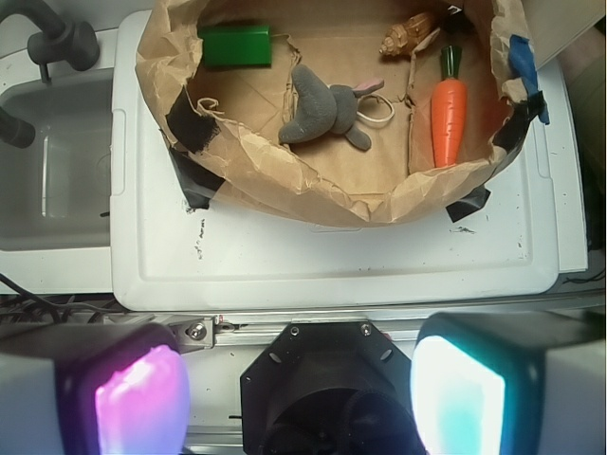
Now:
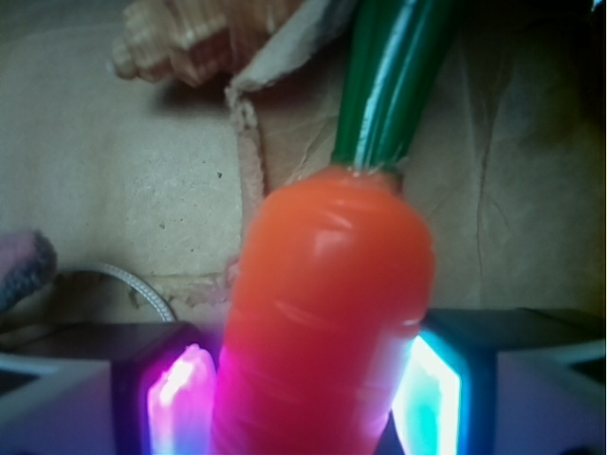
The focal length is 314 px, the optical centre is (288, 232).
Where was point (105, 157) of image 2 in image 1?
[367, 71]
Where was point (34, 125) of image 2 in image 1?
[347, 63]
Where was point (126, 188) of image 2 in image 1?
[373, 78]
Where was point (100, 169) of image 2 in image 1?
[366, 73]
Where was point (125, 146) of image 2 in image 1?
[372, 68]
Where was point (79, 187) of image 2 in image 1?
[361, 77]
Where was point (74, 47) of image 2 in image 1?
[354, 44]
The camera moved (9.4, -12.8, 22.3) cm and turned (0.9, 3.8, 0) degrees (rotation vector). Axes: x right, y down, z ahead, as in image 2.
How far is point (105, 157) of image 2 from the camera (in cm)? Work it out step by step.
Match in image 1: (367, 71)
Lens distortion: small
With the camera's turn undone = (367, 71) rotated by (-0.9, -3.8, 0) degrees = (345, 79)
Parallax in x = 345 - 105 = 240 px
Pixels from centre = 345 - 288 = 57 px
Depth = (focal length × move right - pixels from centre × move ahead) / parallax = (314 × 9.4 - 57 × 22.3) / 240 = (2951.6 - 1271.1) / 240 = 1680.5 / 240 = 7.0 cm
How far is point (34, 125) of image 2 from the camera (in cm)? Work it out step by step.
Match in image 1: (347, 63)
Lens distortion: too large to triangulate
Depth by eye ≈ 6.8 cm
